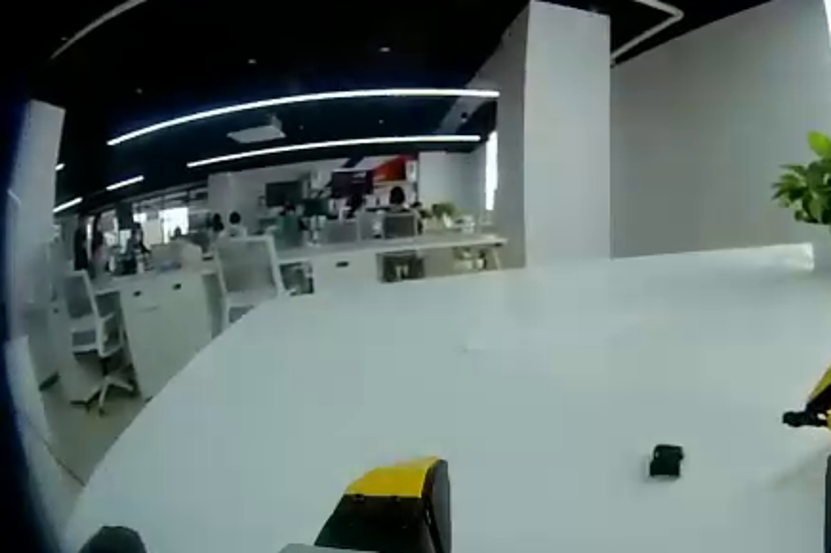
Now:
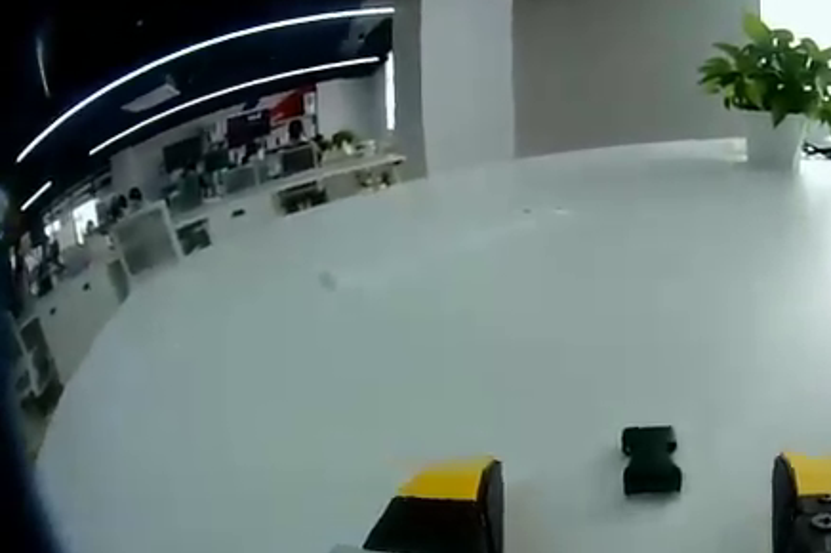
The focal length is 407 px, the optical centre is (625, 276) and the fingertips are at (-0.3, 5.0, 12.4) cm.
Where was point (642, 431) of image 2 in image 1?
[665, 448]
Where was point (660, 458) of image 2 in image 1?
[671, 468]
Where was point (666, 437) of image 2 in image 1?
[677, 453]
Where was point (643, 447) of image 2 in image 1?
[662, 459]
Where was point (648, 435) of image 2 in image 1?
[668, 451]
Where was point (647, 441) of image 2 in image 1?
[666, 455]
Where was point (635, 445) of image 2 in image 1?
[659, 457]
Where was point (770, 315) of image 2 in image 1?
[800, 387]
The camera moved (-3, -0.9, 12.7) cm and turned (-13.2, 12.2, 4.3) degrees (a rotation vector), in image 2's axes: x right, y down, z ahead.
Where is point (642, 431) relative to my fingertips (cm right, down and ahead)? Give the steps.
Same point in image 1: (665, 448)
Lens distortion: too large to triangulate
Depth ≈ 14.7 cm
Right of the camera ≈ 0.6 cm
Down from the camera ≈ 5.9 cm
Offset = (right, down, depth) − fingertips = (0.6, 5.9, 14.7) − (-0.3, 5.0, 12.4) = (0.9, 0.9, 2.3) cm
Would closing now pinch that exact spot? no
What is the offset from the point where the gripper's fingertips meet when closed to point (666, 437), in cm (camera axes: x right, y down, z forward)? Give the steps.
Same point in image 1: (677, 453)
Lens distortion: too large to triangulate
Depth ≈ 14.5 cm
Right of the camera ≈ 1.5 cm
Down from the camera ≈ 6.1 cm
Offset = (right, down, depth) − fingertips = (1.5, 6.1, 14.5) − (-0.3, 5.0, 12.4) = (1.8, 1.1, 2.1) cm
Would closing now pinch that exact spot? no
